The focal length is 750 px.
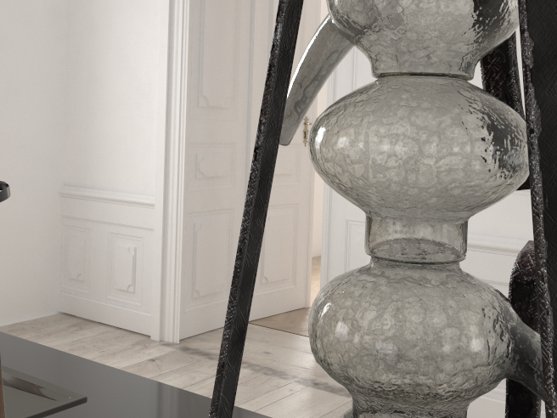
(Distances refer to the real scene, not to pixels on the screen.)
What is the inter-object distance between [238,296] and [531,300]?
168 millimetres

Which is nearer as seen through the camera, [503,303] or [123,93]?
[503,303]

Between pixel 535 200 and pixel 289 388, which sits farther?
pixel 289 388

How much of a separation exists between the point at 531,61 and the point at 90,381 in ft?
3.00

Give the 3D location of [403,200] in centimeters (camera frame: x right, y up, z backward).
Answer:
(5, 0, -32)

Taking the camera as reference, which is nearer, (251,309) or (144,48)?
(144,48)

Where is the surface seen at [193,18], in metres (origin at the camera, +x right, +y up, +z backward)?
(-0.48, 1.08, -4.20)

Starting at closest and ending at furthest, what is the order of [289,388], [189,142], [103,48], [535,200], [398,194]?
[535,200]
[398,194]
[289,388]
[189,142]
[103,48]

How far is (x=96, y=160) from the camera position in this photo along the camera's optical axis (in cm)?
466

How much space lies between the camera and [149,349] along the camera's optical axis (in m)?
4.20

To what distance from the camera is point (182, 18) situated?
413 centimetres

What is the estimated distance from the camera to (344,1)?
0.33 meters

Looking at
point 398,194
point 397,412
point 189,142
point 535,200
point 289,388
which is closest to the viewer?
point 535,200

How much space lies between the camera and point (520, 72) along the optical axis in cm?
302

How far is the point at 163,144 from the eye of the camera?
4236 mm

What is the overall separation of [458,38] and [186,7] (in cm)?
399

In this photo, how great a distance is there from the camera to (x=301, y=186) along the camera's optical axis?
200 inches

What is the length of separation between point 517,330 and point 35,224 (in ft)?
15.3

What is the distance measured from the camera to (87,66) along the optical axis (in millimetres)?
4668

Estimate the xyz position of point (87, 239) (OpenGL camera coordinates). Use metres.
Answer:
(-1.19, -0.18, -4.76)

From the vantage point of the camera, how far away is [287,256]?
502 centimetres

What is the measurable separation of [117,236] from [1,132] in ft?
3.00

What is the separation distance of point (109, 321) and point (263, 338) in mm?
953
